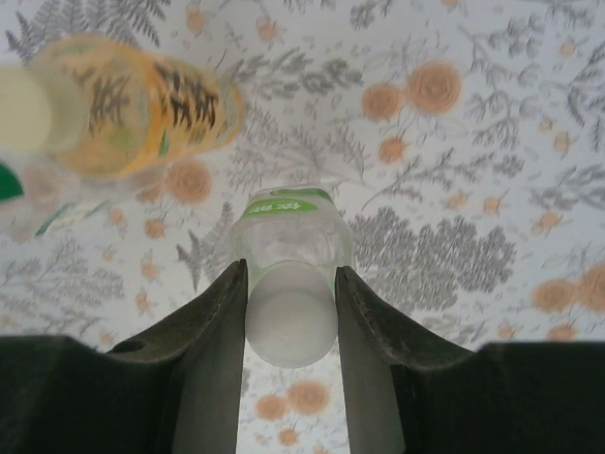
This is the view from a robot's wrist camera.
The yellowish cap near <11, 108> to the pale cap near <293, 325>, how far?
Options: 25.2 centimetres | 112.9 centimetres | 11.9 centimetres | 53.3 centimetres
11.9 centimetres
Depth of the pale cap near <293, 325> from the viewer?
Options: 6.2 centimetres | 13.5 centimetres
13.5 centimetres
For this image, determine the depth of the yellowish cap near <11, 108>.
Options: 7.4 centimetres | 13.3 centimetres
13.3 centimetres
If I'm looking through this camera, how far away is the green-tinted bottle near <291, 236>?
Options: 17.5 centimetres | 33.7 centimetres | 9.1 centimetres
17.5 centimetres
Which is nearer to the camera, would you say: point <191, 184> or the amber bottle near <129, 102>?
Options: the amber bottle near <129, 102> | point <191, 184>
the amber bottle near <129, 102>
